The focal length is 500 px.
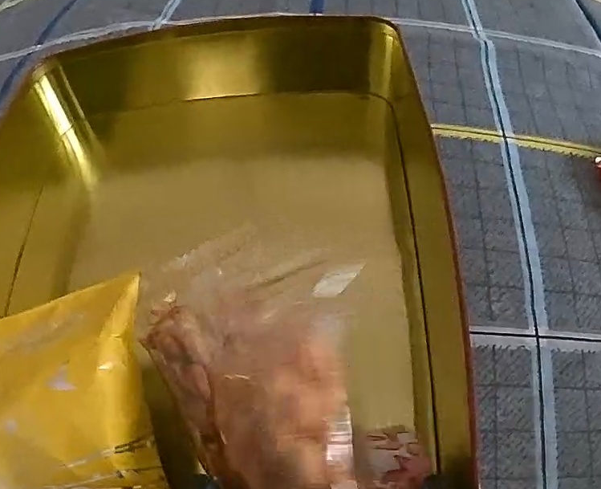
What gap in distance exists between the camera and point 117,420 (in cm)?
12.0

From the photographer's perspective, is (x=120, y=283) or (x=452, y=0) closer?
(x=120, y=283)

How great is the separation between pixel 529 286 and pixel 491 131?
9.1cm

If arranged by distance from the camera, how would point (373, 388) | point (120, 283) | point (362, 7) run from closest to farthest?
point (120, 283)
point (373, 388)
point (362, 7)

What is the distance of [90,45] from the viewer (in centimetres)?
21.5

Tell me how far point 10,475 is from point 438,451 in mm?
131

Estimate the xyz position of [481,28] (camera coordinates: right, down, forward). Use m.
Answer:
(0.115, -0.150, 0.294)

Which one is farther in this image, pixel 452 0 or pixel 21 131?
pixel 452 0

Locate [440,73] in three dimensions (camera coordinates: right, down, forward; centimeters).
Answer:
(7.6, -10.0, 26.3)

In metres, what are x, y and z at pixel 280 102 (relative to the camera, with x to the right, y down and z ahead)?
(-0.011, -0.074, 0.248)

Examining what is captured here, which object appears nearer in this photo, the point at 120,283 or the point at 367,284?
the point at 120,283

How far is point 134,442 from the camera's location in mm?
121

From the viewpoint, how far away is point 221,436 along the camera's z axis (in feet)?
0.41

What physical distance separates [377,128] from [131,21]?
0.21m

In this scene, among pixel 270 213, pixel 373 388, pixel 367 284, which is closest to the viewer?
pixel 373 388

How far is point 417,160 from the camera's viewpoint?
18.7 centimetres

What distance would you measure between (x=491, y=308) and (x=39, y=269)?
0.19 metres

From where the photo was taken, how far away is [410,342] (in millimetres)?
175

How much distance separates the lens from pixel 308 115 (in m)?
0.24

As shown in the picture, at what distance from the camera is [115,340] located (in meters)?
0.13

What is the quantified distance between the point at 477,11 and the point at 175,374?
1.018ft

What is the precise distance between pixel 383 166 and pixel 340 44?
0.06m

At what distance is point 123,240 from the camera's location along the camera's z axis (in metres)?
0.21
